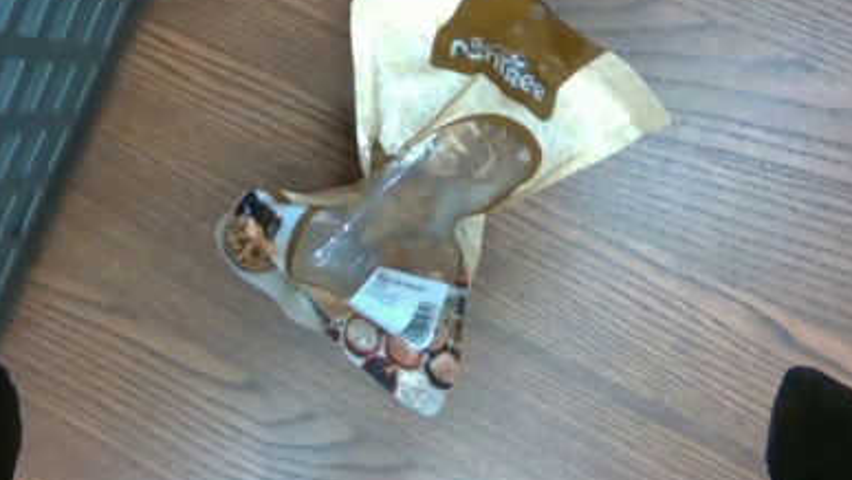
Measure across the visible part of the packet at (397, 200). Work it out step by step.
True size ≈ 19.1 cm
Edges: (303, 324), (547, 6)
Apparent size = sqrt((547 - 303)^2 + (324 - 6)^2) = 401 px
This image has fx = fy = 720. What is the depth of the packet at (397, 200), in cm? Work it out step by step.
Depth = focal length * true size / apparent size = 720 * 19.1 / 401 = 34.3 cm
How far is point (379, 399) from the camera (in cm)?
39.9
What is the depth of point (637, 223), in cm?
37.5
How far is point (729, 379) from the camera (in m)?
0.369
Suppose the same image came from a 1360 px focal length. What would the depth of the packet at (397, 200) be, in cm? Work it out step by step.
Depth = focal length * true size / apparent size = 1360 * 19.1 / 401 = 64.8 cm
